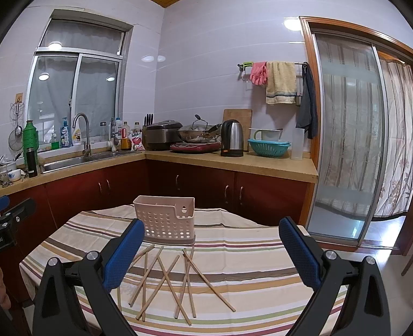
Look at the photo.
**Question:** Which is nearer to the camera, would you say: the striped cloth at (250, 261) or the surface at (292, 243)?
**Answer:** The surface at (292, 243).

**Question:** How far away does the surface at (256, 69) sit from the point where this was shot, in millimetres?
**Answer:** Approximately 1079 millimetres.

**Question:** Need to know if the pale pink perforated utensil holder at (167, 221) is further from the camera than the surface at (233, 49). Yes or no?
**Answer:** No.

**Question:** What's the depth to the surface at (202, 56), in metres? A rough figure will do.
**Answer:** Approximately 1.42 metres.

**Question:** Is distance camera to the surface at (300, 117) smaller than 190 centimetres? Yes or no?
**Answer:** Yes.

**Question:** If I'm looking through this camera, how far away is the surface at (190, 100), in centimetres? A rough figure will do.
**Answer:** Approximately 159 centimetres.

